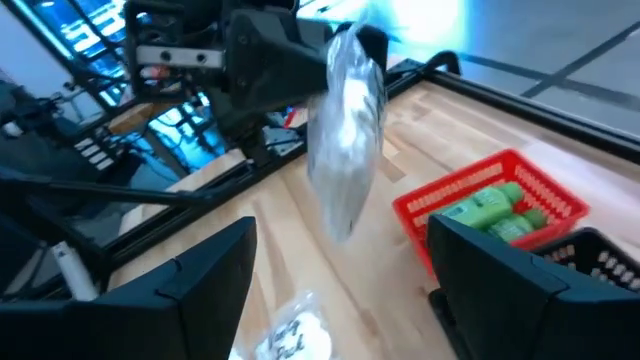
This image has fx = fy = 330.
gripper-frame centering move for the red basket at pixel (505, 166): 206 millimetres to the right, 64 millimetres down
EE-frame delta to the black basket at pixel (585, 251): 222 millimetres to the right, 104 millimetres down, 147 millimetres forward
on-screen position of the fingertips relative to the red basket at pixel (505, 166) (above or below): below
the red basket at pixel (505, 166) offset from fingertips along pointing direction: 264 millimetres
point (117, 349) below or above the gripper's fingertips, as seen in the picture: below
